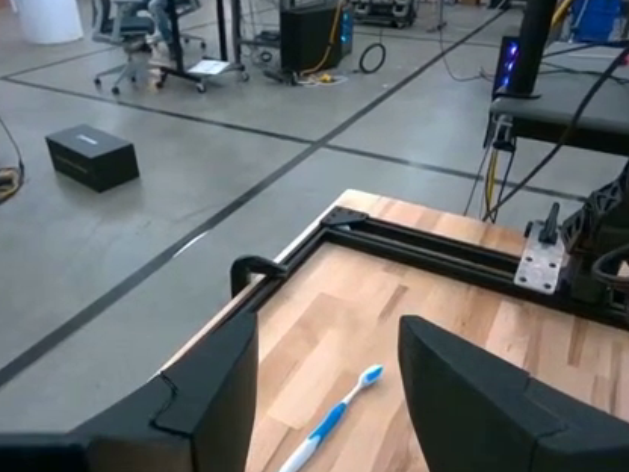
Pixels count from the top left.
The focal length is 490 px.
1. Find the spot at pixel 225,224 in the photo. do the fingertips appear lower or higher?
lower
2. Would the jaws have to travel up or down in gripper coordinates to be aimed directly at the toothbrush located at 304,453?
down
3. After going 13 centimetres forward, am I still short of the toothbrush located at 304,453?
yes
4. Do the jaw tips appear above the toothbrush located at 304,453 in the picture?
yes
